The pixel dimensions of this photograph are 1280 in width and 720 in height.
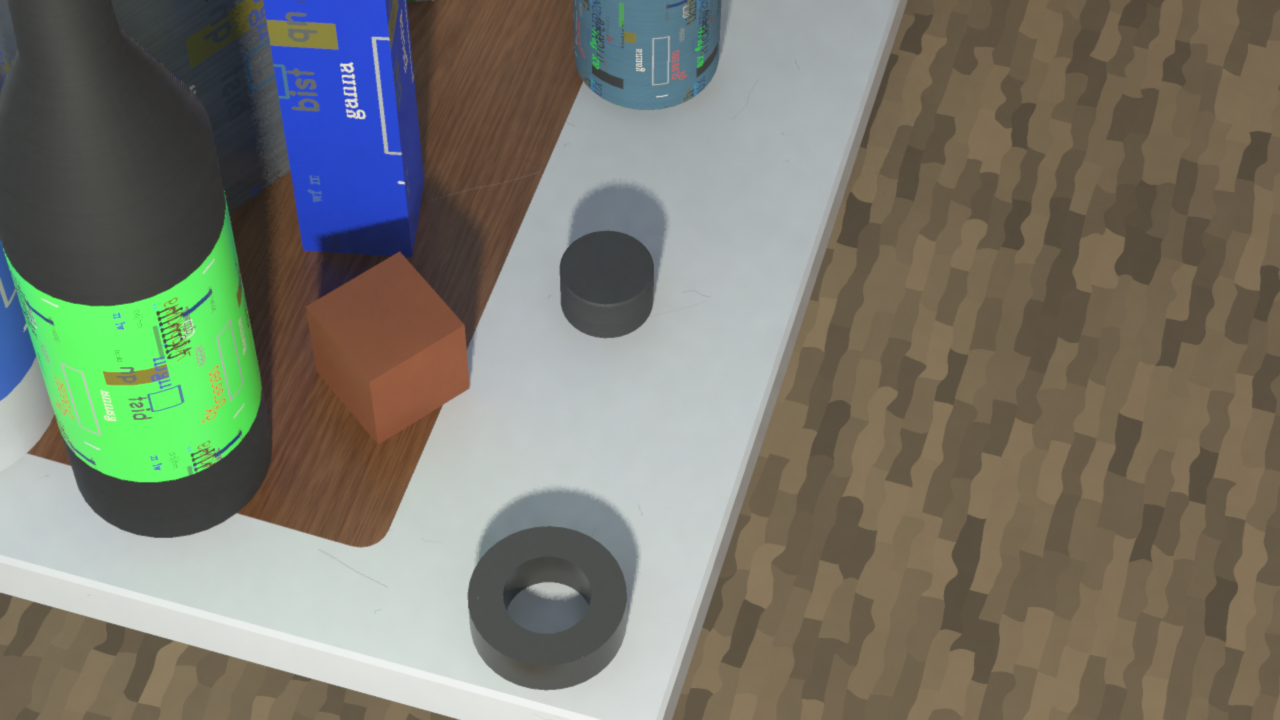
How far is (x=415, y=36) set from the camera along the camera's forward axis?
1.17 m

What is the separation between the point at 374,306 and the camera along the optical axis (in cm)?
103.8

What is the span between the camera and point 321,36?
99.5cm

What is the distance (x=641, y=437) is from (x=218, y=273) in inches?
7.88

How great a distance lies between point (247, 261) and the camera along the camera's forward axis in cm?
110.3

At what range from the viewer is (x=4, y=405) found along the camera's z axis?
1020 millimetres

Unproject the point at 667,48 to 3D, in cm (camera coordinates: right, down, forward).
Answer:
(1.1, -12.6, 111.0)

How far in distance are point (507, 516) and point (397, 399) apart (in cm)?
6.1

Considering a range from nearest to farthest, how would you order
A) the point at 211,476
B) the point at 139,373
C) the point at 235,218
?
the point at 139,373, the point at 211,476, the point at 235,218

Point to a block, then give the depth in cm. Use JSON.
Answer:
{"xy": [389, 347], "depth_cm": 102.7}

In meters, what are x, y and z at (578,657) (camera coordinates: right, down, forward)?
(-0.022, 0.106, 0.982)

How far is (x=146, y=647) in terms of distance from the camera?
72.52 inches

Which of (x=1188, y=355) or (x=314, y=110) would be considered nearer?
(x=314, y=110)

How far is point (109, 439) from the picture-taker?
38.41 inches

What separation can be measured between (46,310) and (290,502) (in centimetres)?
15.5

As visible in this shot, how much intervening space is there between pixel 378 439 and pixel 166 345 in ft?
0.45

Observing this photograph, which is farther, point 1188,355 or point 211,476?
point 1188,355

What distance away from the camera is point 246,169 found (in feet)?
3.62
